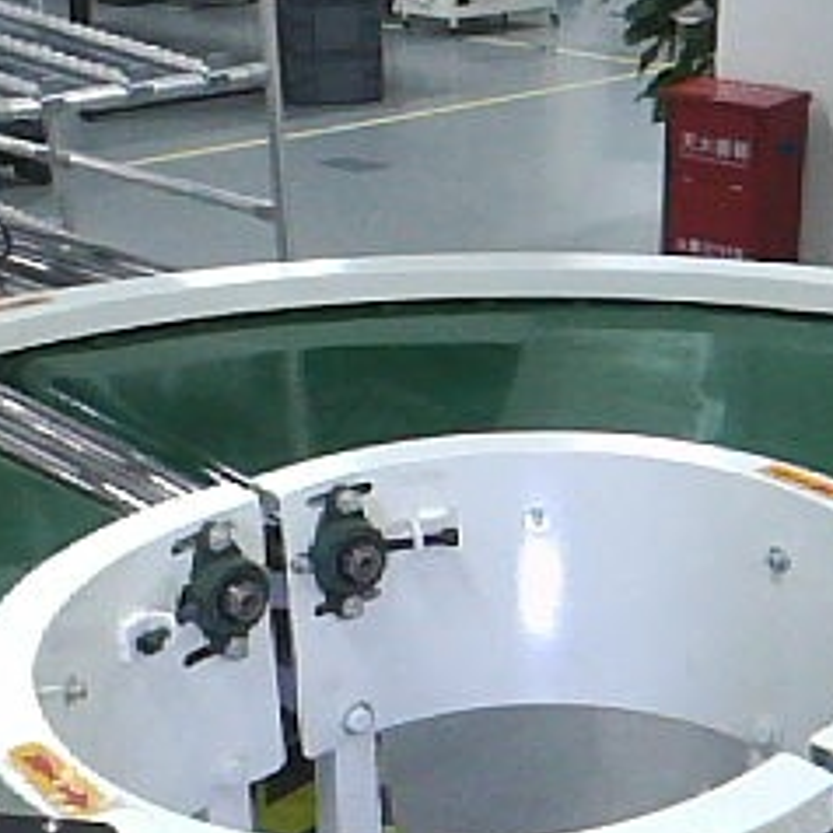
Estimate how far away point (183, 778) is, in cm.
126.3
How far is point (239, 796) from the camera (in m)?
1.317
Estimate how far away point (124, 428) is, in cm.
154.0
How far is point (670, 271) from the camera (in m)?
1.808
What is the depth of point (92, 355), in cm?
171.7
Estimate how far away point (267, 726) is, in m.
1.322
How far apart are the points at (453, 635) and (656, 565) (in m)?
0.177
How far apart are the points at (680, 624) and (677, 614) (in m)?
0.009
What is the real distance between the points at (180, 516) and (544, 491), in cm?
29.1
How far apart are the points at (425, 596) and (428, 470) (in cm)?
10.5
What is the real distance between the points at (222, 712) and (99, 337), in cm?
60.1
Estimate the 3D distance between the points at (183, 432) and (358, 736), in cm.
32.6
